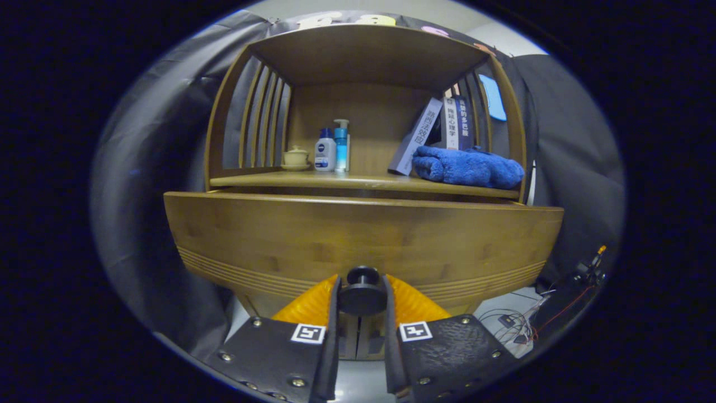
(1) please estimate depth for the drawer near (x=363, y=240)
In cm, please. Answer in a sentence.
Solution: Seen from the camera, the drawer near (x=363, y=240) lies at a depth of 15.7 centimeters.
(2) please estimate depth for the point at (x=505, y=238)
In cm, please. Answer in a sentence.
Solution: Seen from the camera, the point at (x=505, y=238) lies at a depth of 16.2 centimeters.
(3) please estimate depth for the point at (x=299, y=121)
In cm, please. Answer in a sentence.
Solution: Seen from the camera, the point at (x=299, y=121) lies at a depth of 57.2 centimeters.
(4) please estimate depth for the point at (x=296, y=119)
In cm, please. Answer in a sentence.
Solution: Seen from the camera, the point at (x=296, y=119) lies at a depth of 56.6 centimeters.
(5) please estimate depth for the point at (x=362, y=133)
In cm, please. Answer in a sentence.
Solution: Seen from the camera, the point at (x=362, y=133) lies at a depth of 59.2 centimeters.
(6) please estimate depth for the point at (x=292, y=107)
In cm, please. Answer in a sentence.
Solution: Seen from the camera, the point at (x=292, y=107) lies at a depth of 54.1 centimeters.
